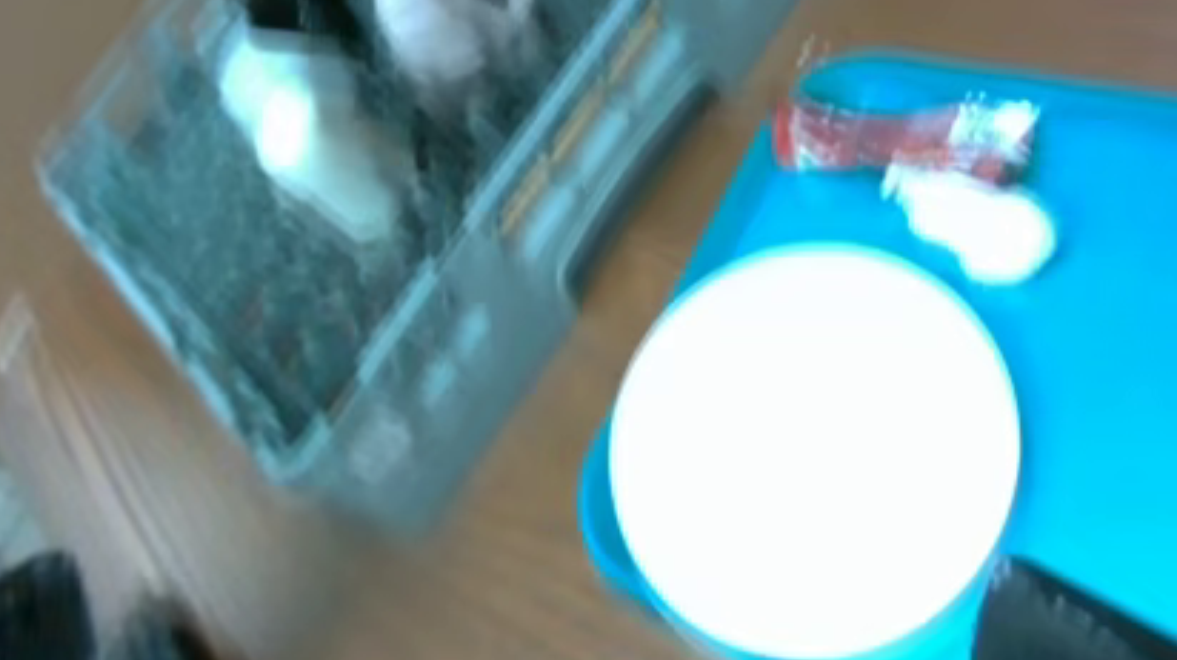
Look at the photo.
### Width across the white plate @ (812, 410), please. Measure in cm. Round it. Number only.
18

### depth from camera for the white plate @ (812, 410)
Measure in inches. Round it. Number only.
17

